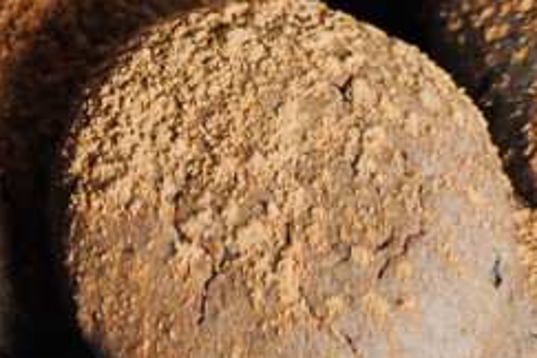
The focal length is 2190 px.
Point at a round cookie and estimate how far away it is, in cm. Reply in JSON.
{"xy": [281, 224], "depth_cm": 23.9}
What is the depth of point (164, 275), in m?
0.239
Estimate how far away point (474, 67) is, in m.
0.266
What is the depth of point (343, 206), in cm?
23.9
